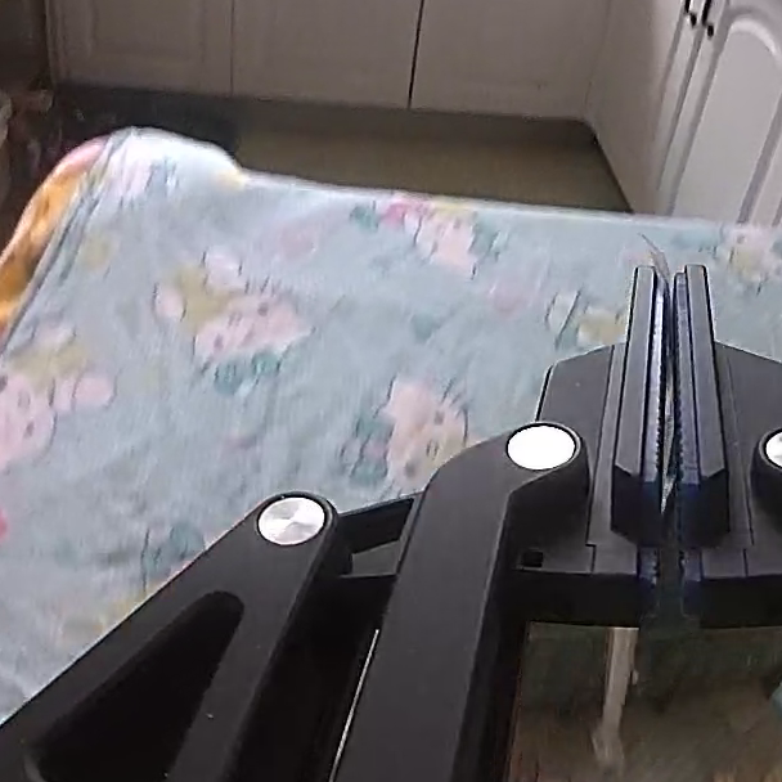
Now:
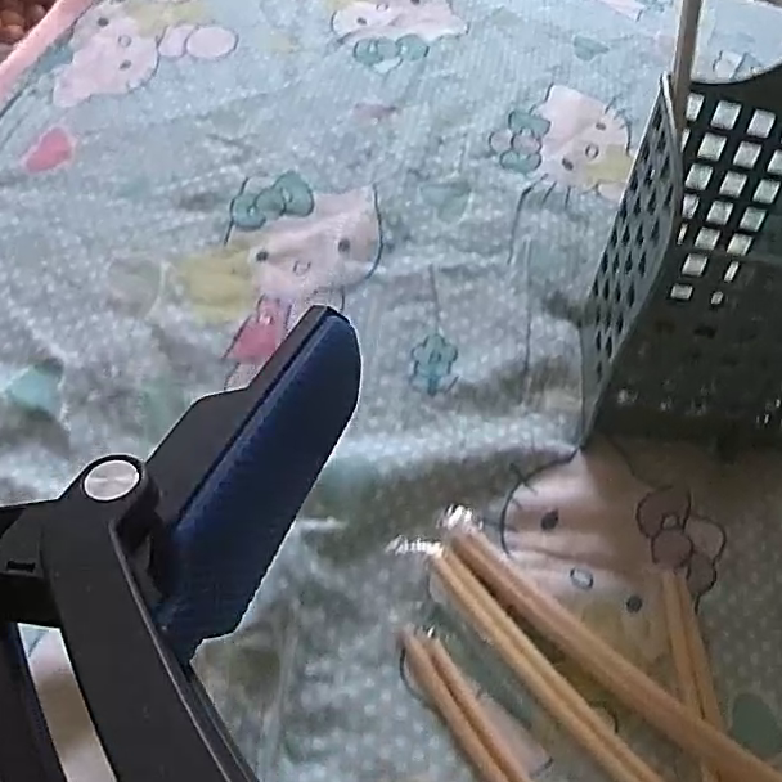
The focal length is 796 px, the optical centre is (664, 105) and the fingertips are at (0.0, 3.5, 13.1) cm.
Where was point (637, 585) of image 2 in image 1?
out of view
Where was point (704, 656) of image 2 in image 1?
out of view
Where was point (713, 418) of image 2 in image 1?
[551, 695]
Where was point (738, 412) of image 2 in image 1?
[574, 686]
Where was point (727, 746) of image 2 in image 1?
out of view
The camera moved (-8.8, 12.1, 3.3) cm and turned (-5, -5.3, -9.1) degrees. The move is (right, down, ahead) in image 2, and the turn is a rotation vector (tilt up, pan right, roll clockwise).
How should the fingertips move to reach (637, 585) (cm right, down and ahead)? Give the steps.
In image 1: out of view, so can't triangulate
Depth by eye ≈ 23.6 cm
Right of the camera ≈ -0.9 cm
Down from the camera ≈ 16.4 cm
From the fingertips = (right, down, depth) - fingertips = (-0.9, 16.4, 23.6) - (0.0, 3.5, 13.1) = (-0.9, 12.9, 10.5) cm
Is that point where the fingertips would close? no
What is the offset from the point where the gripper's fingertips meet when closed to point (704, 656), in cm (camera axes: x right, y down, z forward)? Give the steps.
In image 1: out of view, so can't triangulate
Depth by eye ≈ 21.7 cm
Right of the camera ≈ 1.3 cm
Down from the camera ≈ 18.3 cm
From the fingertips = (right, down, depth) - fingertips = (1.3, 18.3, 21.7) - (0.0, 3.5, 13.1) = (1.3, 14.8, 8.6) cm
Is that point where the fingertips would close? no
